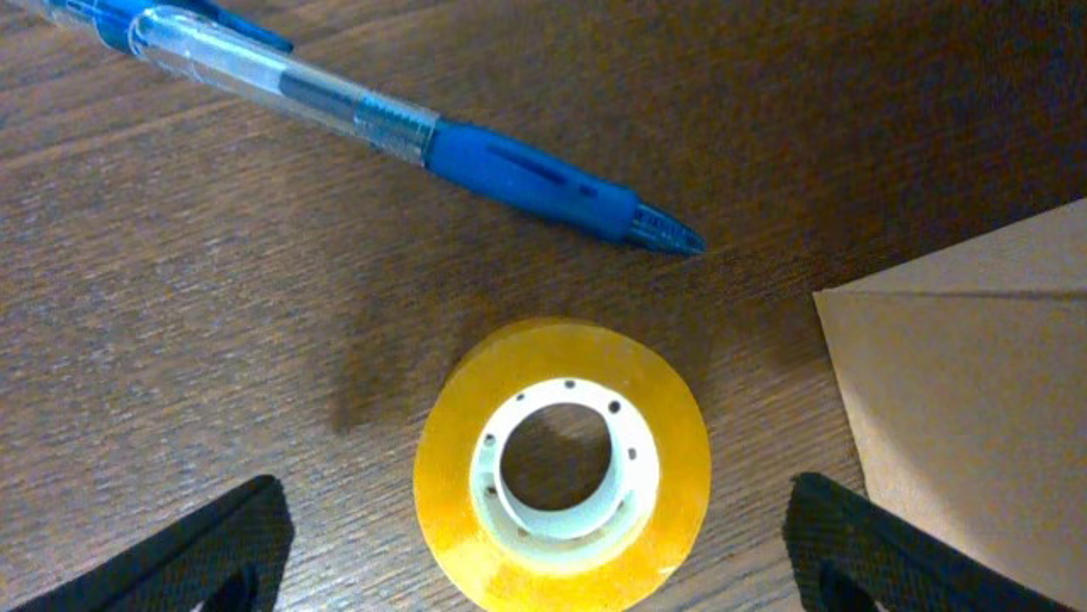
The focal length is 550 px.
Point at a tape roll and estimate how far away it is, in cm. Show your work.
Location: (583, 558)
Edges: (415, 464), (709, 464)
Size in the image = 709 - 415 = 294 px
Physical size ~ 5.4 cm
Distance from the camera = focal length * physical size / size in the image = 550 * 5.4 / 294 = 10.1 cm
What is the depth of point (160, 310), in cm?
10.9
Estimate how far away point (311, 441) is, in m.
0.113
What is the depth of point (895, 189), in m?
0.124
